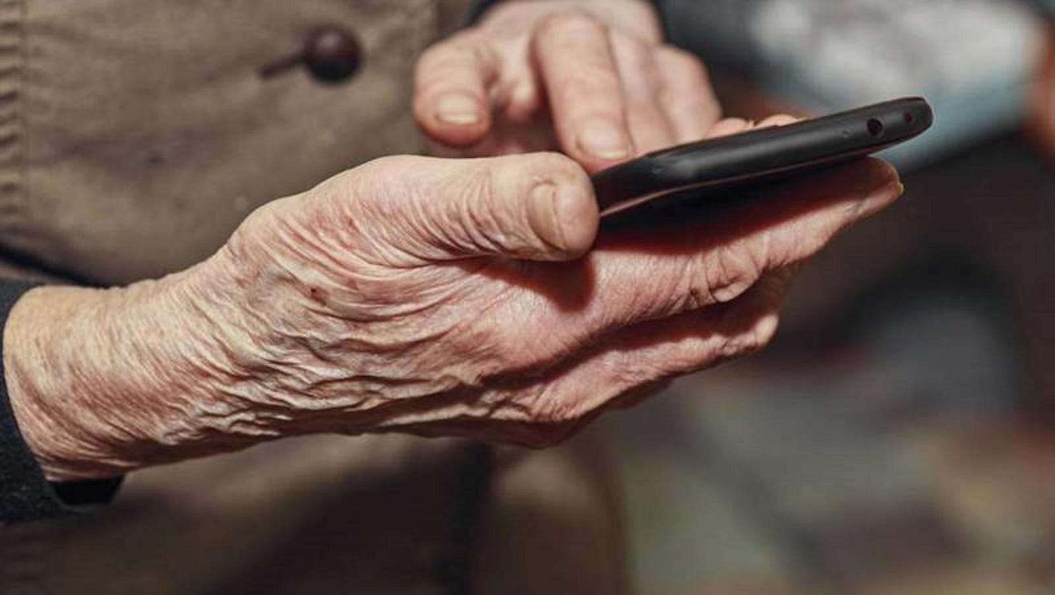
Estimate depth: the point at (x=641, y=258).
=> 46.0 cm
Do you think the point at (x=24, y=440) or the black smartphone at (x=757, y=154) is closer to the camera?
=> the black smartphone at (x=757, y=154)
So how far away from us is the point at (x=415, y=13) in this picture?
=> 59.9 cm
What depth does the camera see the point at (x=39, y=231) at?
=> 55.8 cm
